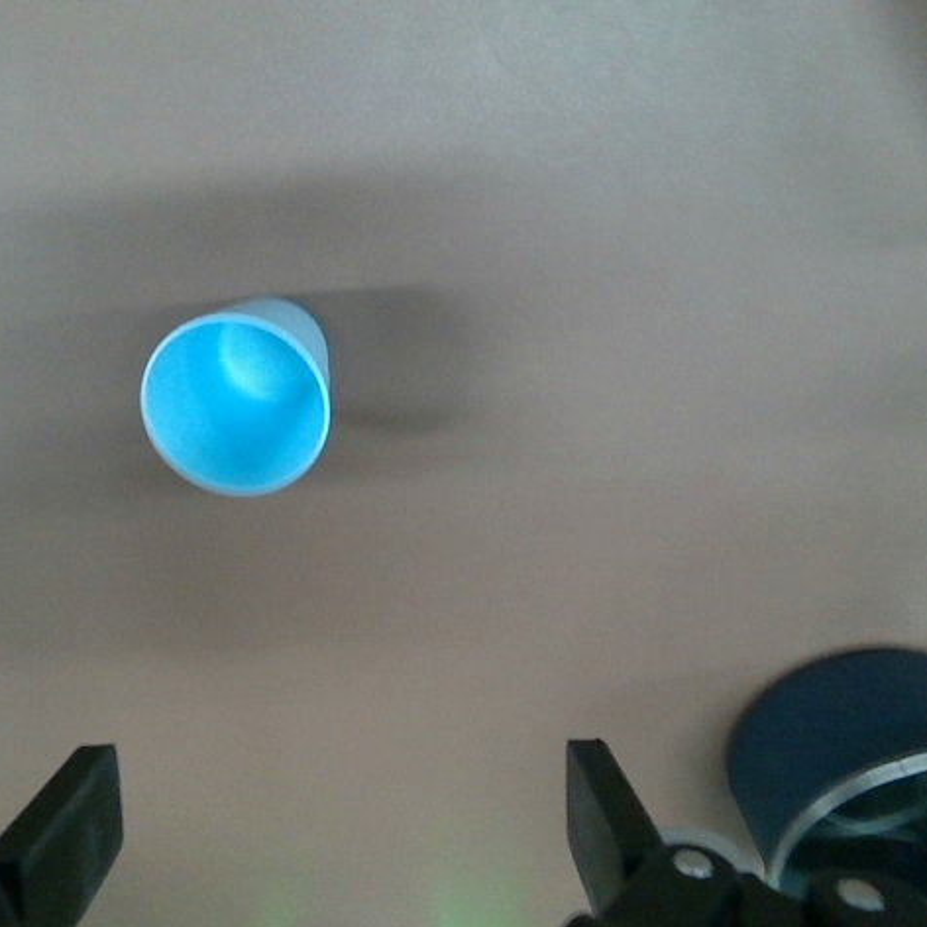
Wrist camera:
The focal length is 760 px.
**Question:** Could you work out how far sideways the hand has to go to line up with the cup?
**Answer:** left by 69 mm

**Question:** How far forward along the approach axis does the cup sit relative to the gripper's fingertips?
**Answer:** 238 mm

